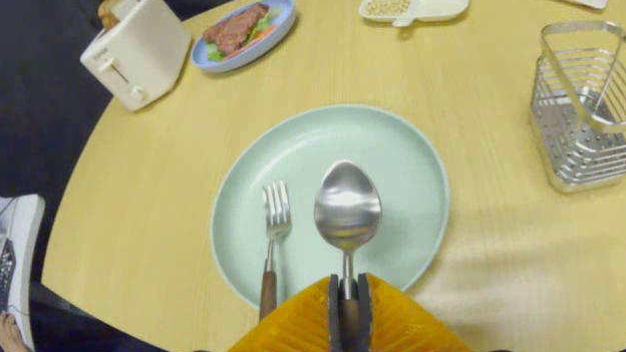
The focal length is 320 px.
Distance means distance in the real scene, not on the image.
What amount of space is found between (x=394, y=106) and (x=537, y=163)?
15.6 cm

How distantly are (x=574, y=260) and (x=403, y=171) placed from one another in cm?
16.3

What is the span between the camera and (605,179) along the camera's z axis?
162 millimetres

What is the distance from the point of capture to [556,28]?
15.0cm

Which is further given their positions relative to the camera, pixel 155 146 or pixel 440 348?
pixel 155 146

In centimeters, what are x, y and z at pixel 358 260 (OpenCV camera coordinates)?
(3.3, 7.5, 23.9)

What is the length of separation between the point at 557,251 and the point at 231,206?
0.276 m

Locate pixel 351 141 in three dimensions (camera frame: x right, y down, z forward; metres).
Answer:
(0.035, -0.036, 0.295)

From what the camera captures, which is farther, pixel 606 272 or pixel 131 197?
pixel 131 197

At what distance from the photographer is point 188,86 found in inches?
19.61

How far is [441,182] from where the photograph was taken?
226 mm

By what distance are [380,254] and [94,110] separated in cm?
94.2

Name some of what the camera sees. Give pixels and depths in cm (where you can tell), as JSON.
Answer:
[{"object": "pale green plate", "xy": [412, 171], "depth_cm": 25.4}, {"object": "spoon", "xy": [347, 212]}, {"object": "wooden table", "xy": [141, 242], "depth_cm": 35.8}, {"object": "white toaster", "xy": [136, 49], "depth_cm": 42.7}]

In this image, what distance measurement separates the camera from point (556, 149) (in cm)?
18.9

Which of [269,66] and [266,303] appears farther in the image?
[269,66]

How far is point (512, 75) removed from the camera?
272 mm

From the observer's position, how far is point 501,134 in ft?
0.813

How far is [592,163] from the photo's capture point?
15.5 cm
